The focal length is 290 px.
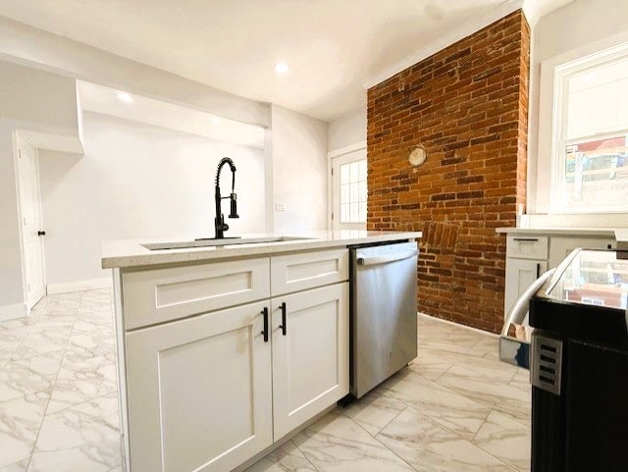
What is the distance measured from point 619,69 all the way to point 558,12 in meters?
0.70

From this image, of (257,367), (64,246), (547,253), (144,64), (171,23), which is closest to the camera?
(257,367)

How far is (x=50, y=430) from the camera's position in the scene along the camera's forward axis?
1.40m

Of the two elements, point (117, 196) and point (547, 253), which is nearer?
point (547, 253)

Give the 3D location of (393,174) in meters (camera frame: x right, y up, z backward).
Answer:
(0.91, 0.71, -3.32)

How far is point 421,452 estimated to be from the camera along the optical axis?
1252 millimetres

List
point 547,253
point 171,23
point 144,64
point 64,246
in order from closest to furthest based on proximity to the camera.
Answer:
point 547,253, point 171,23, point 144,64, point 64,246

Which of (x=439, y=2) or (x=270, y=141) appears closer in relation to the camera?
(x=439, y=2)

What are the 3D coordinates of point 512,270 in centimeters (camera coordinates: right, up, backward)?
(158, -27, -230)

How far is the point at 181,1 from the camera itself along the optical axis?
7.58 feet

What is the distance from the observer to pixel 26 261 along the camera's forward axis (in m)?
3.24

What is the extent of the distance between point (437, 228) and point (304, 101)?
262 centimetres

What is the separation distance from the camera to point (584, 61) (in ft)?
7.79

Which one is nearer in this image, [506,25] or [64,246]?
[506,25]

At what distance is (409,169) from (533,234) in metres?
1.36

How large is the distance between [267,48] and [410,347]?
303 cm

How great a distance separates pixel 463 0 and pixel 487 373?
2816mm

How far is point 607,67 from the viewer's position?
232 cm

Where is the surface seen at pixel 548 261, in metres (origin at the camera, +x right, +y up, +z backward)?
(1.70, -0.18, -2.11)

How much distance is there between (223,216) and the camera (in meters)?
1.63

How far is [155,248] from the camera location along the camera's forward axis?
1.23 m

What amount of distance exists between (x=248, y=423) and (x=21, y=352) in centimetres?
231

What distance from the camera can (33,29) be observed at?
2.58 m
